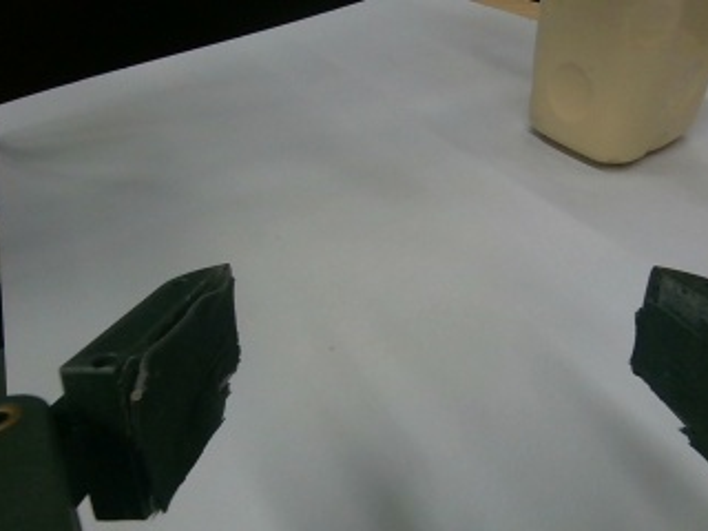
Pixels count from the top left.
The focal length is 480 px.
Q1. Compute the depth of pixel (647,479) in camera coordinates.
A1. 15.3 cm

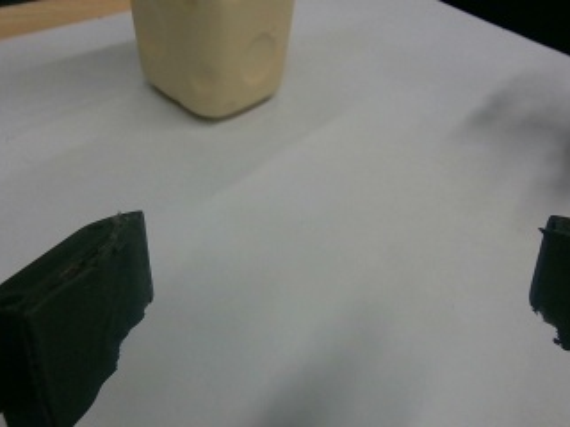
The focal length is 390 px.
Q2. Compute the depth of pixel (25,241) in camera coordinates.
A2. 18.8 cm

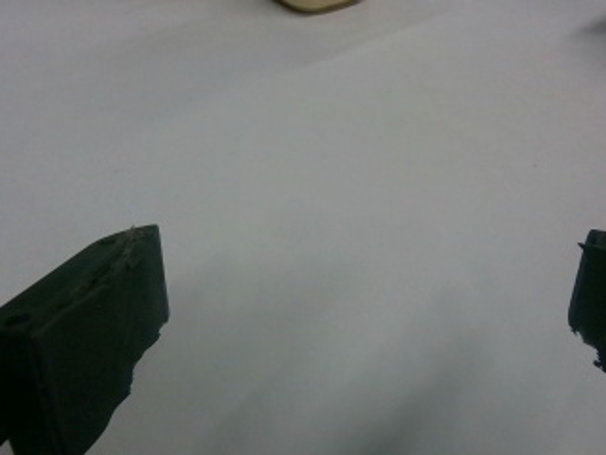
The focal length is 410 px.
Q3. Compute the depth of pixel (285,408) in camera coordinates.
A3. 12.5 cm

